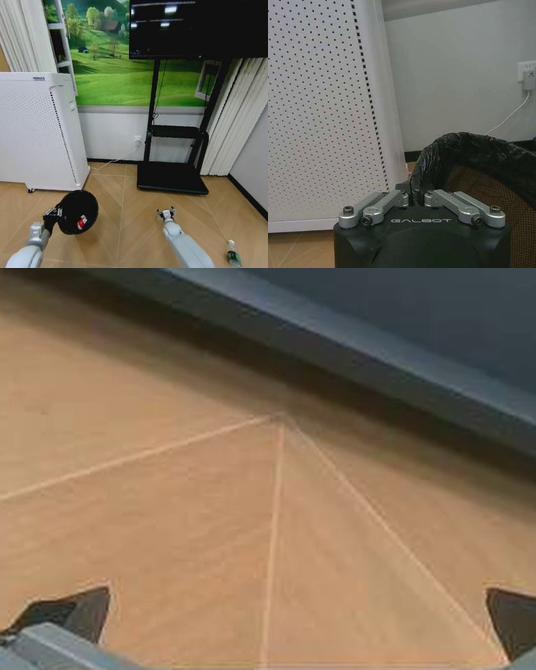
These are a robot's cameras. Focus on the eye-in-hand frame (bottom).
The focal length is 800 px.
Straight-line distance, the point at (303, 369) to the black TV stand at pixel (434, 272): 4.2 inches.
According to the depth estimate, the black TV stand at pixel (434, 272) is 20.3 inches from the camera.
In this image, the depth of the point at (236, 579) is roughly 15.5 inches.
